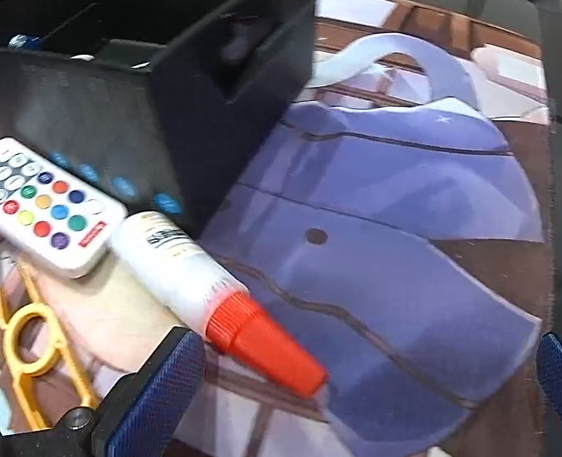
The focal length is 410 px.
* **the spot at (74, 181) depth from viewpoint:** 16 centimetres
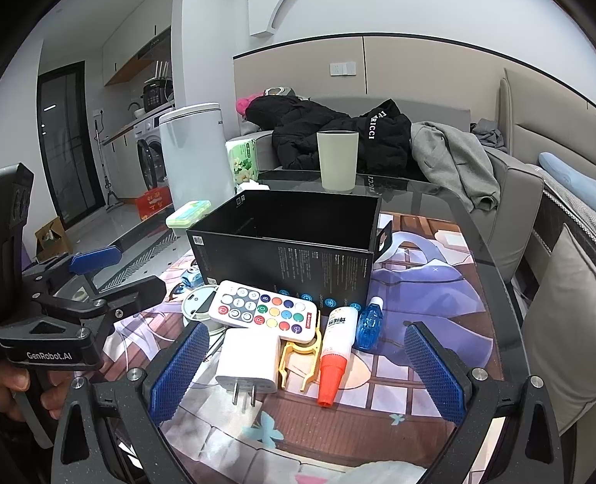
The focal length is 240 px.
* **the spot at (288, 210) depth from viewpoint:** 29 centimetres
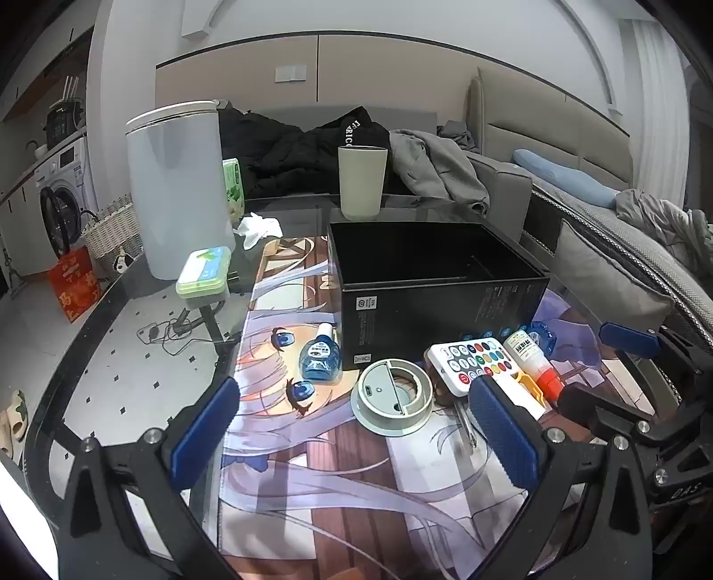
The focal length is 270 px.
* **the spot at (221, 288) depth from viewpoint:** 25 centimetres
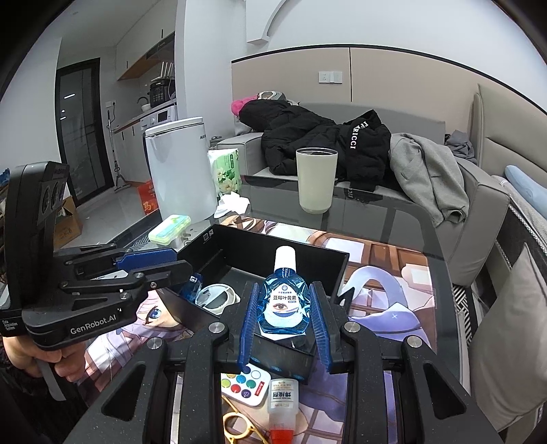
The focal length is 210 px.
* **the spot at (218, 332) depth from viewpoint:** 7 centimetres
